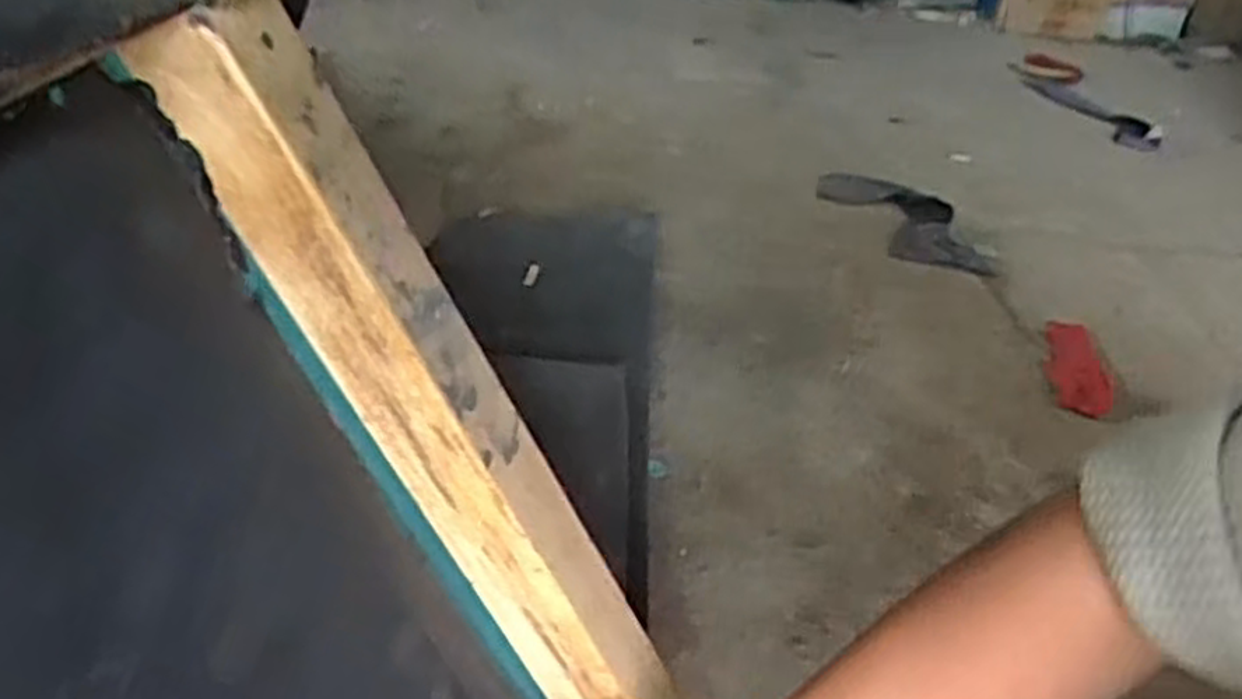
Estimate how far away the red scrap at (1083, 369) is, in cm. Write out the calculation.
Edges: (1055, 320), (1095, 418)
Real size ≈ 9.8 cm
Size in pixels = √((1095 − 1055)² + (418 − 320)²) = 106 px
Focal length ≈ 1030 px
Depth = focal length × real size / size in pixels = 1030 × 9.8 / 106 = 95.2 cm
